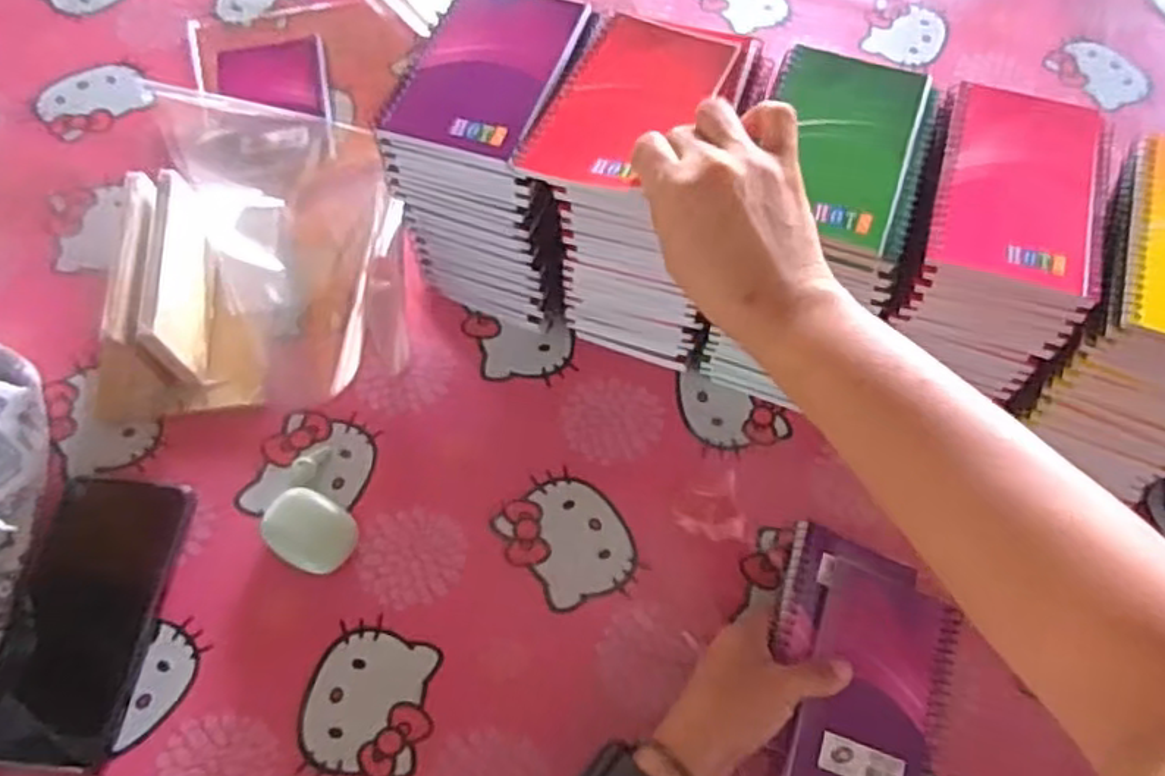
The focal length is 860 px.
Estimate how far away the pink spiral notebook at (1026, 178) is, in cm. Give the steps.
Edge pixels: (1038, 96), (1005, 278)
Real size ≈ 10.0 cm
Size in the image = √((1038 - 1005)² + (278 - 96)²) = 185 px
Depth = focal length · real size / size in the image = 860 · 10.0 / 185 = 46.5 cm
